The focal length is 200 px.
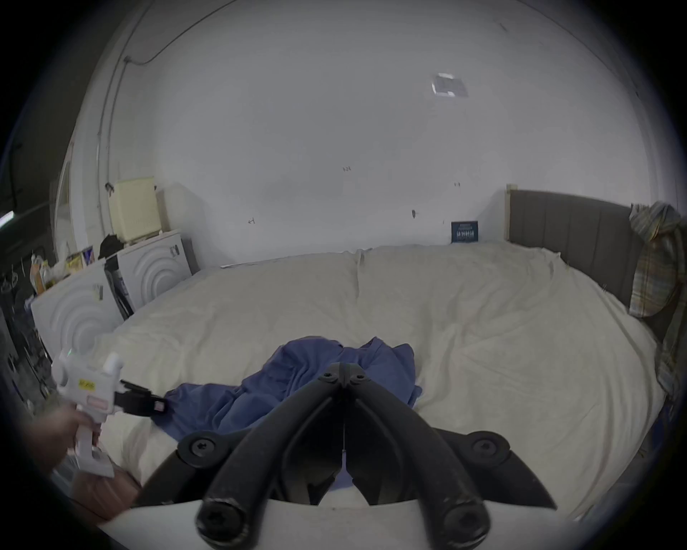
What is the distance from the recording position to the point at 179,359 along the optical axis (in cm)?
37.9

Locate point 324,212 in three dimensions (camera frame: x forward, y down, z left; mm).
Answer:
(1107, -356, 105)

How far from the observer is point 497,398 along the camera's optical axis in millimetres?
214

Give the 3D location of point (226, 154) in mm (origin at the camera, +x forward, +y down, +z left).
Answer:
(1034, -785, 761)

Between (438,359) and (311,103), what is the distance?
4.266 ft

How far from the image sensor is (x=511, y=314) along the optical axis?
36.8cm

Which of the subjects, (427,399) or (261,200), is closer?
(427,399)

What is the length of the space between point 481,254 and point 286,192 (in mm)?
1070

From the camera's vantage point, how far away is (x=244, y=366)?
1.199 ft

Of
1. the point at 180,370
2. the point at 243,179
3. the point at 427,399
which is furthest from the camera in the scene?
the point at 243,179

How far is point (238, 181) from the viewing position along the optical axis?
109.6 centimetres

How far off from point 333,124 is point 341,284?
0.888 m

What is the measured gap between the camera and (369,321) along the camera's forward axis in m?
0.463

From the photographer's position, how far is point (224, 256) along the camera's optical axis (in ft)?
4.293

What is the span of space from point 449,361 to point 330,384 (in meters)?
0.304

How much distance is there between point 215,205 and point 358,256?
41.47 inches

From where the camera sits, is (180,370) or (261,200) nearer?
(180,370)

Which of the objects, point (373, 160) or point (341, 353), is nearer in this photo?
point (341, 353)

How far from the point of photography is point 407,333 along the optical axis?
396 mm

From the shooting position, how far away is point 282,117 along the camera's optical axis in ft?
3.026

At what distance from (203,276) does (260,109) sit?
108.2 cm

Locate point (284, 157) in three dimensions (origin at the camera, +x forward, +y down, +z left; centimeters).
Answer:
(101.5, -67.9, 34.1)

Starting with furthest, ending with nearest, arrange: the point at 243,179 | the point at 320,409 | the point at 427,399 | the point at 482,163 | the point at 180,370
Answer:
the point at 243,179 > the point at 482,163 > the point at 180,370 > the point at 427,399 > the point at 320,409
